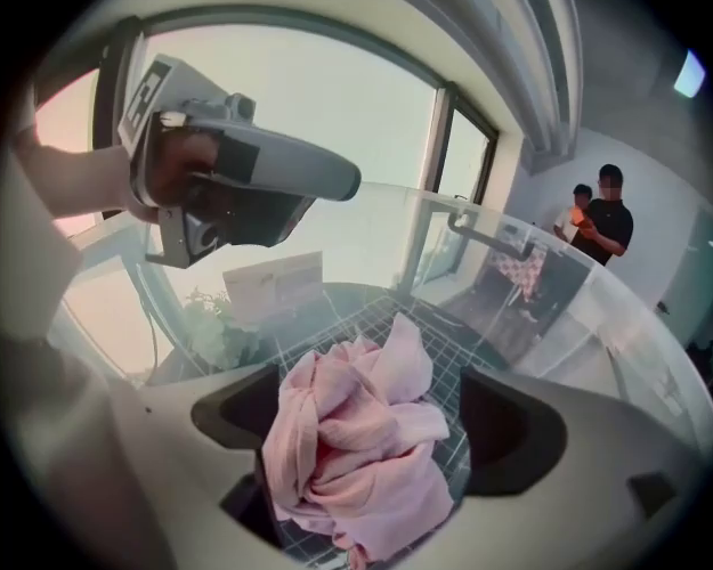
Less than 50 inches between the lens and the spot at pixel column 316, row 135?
Yes.
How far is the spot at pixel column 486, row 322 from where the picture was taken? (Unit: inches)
The depth is 12.3 inches.
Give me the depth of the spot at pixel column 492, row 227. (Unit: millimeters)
The spot at pixel column 492, row 227 sits about 260 millimeters away.
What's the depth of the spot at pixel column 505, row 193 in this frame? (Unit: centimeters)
Maybe 122.8 centimeters.
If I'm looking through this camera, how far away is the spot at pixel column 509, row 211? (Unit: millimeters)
About 1322 millimeters from the camera.
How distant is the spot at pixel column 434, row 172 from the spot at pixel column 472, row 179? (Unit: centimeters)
roughly 73.9 centimeters
